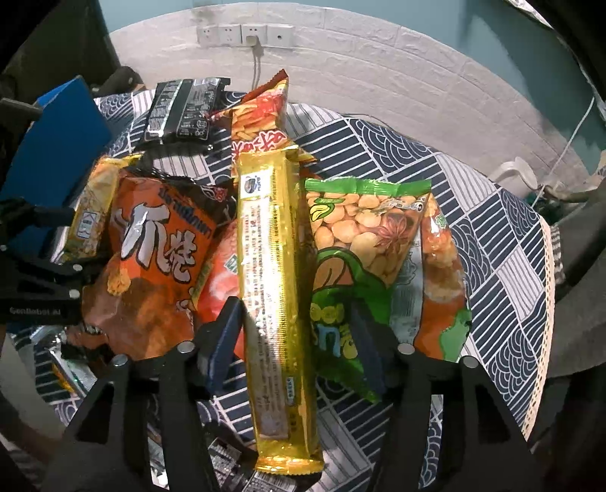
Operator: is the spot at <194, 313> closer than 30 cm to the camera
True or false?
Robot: true
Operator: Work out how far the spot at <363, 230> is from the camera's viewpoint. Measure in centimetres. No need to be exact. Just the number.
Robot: 11
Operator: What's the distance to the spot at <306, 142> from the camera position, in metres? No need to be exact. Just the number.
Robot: 0.21
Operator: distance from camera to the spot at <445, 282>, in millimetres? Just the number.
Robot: 114
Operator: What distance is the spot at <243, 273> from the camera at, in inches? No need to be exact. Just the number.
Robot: 4
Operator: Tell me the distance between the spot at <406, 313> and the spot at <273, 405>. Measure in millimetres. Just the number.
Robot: 87
